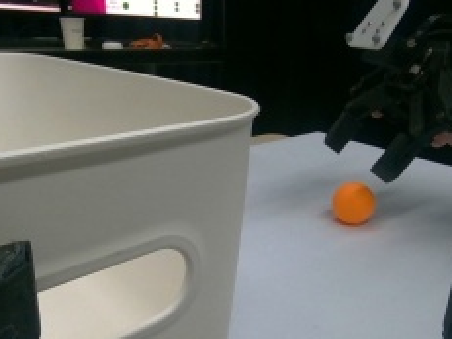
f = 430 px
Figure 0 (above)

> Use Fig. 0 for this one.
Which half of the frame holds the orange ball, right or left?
Right.
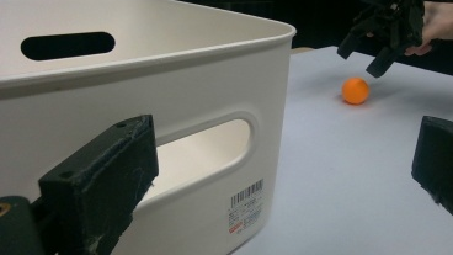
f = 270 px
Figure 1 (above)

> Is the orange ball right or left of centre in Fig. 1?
Right.
